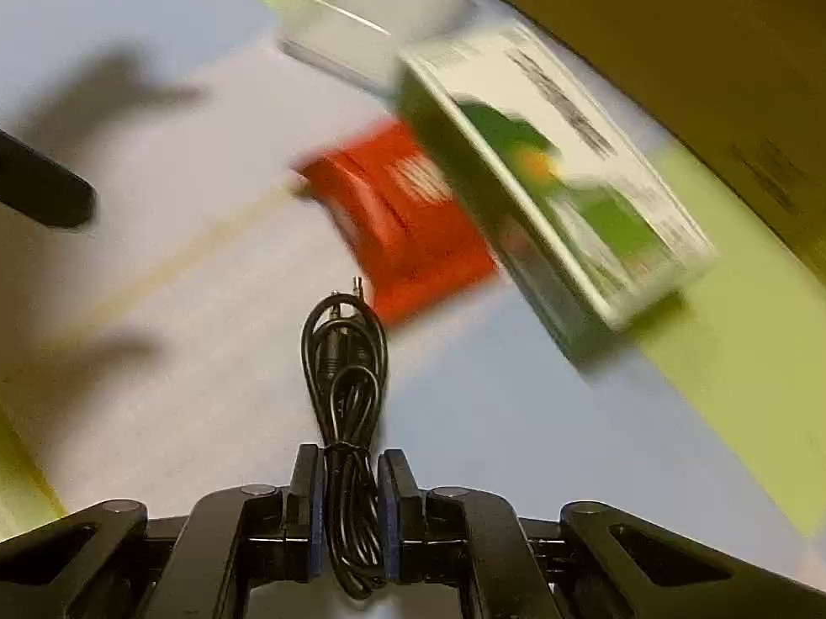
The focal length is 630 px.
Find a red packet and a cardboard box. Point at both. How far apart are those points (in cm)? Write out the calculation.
Red packet: at (418, 249), depth ≈ 18.9 cm
Cardboard box: at (727, 2), depth ≈ 17.4 cm
Difference across the image ≈ 14.5 cm
Depth difference = 18.9 - 17.4 = 1.5 cm
Total distance = √(difference across the image² + depth difference²) = √(14.5² + 1.5²) = 14.6 cm
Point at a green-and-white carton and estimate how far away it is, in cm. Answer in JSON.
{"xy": [577, 214], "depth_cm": 18.1}
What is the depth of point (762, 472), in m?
0.182
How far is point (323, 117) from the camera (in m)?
0.227
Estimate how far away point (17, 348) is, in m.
0.184
